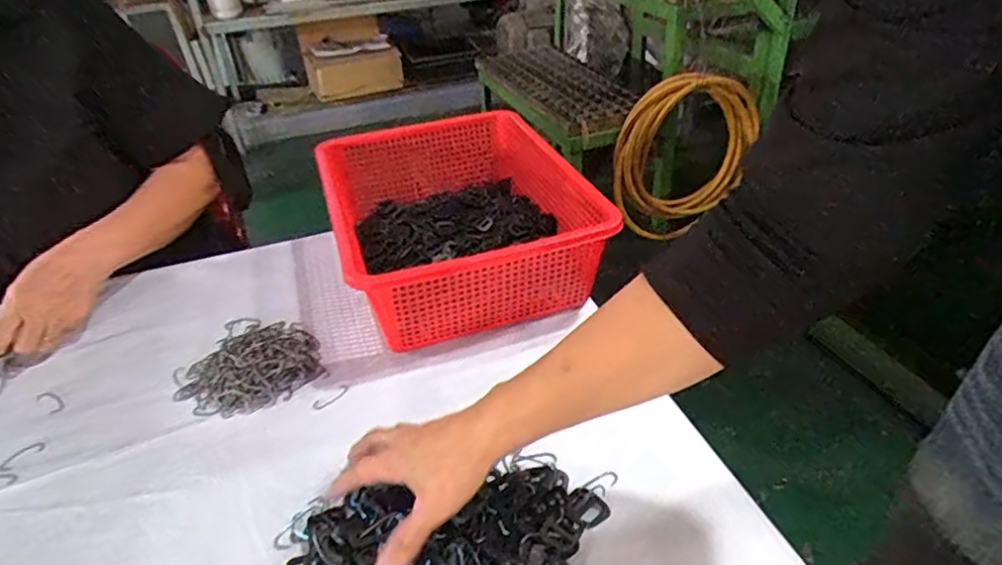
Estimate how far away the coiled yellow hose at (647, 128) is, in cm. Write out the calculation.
Edge pixels: (680, 73), (679, 236)
Real size ~ 37.9 cm
Size in the image = sqrt((680 - 679)**2 + (236 - 73)**2) = 163 px
Focal length ~ 600 px
Distance = focal length * real size / size in the image = 600 * 37.9 / 163 = 139.5 cm
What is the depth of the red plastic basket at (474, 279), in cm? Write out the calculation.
Edge pixels: (341, 275), (620, 211)
Real size ~ 33.9 cm
Size in the image = sqrt((620 - 341)**2 + (275 - 211)**2) = 286 px
Distance = focal length * real size / size in the image = 600 * 33.9 / 286 = 71.1 cm
